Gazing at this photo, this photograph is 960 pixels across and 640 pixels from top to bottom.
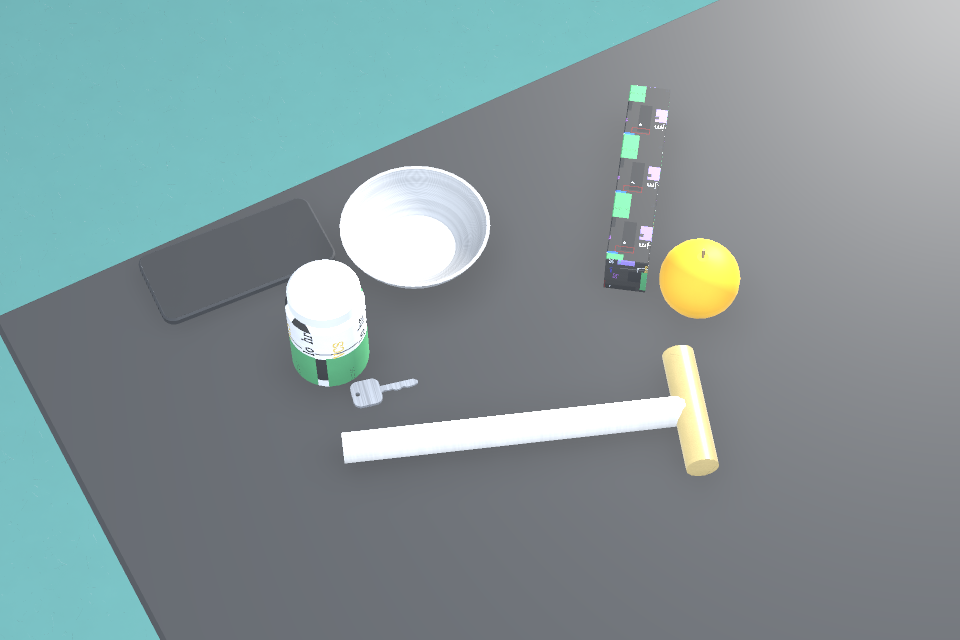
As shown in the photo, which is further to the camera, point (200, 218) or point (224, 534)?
point (200, 218)

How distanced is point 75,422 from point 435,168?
14.94 inches

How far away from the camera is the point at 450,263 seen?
69.13 inches

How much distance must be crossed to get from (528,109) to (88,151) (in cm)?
126.4

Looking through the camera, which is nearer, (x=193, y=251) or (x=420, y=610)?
(x=420, y=610)

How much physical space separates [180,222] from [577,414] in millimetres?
1359

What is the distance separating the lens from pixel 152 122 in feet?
9.82

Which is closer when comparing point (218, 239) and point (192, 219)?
point (218, 239)

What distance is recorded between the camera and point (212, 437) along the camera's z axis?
1.66 metres

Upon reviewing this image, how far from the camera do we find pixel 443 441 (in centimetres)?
163.6

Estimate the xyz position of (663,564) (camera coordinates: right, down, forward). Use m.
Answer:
(0.144, 0.192, 1.598)

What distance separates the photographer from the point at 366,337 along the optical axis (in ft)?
5.48

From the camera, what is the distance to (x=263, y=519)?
1621mm

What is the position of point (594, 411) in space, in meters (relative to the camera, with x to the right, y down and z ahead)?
(0.093, 0.074, 1.647)

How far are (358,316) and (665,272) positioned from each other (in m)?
0.26

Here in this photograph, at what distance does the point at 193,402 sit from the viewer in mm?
1683

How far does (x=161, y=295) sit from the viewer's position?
5.686ft
